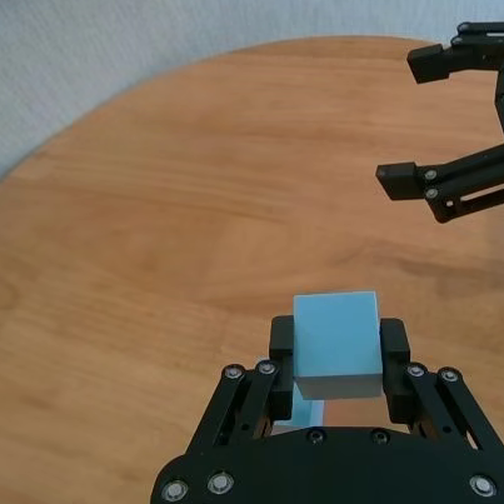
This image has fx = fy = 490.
Looking at the picture, what's the actual width of the light blue block seen at x=335, y=324 (centimetres)?
about 2.8 cm
depth from camera for the light blue block seen at x=335, y=324
(in centimetres)
about 16.6 cm
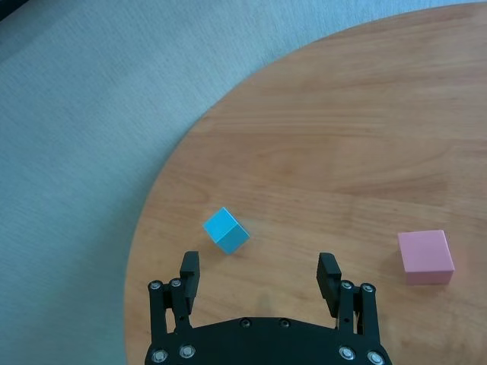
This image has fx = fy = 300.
Looking at the picture, what's the actual width of the blue block (centimetres)?
about 3.0 cm
depth from camera for the pink cube
(in centimetres)
about 20.7 cm
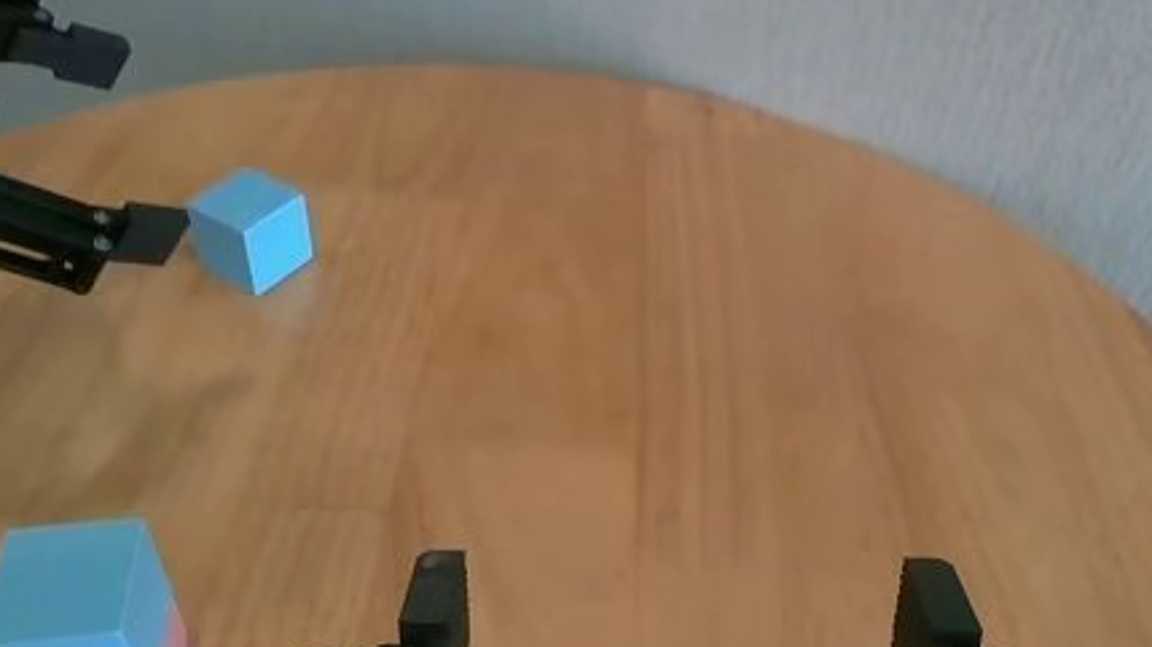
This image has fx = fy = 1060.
Looking at the picture, what's the actual width of the blue cube seen at x=248, y=221 (centimetres)?
about 4.5 cm
depth from camera for the blue cube seen at x=248, y=221
(in centimetres)
about 37.6 cm
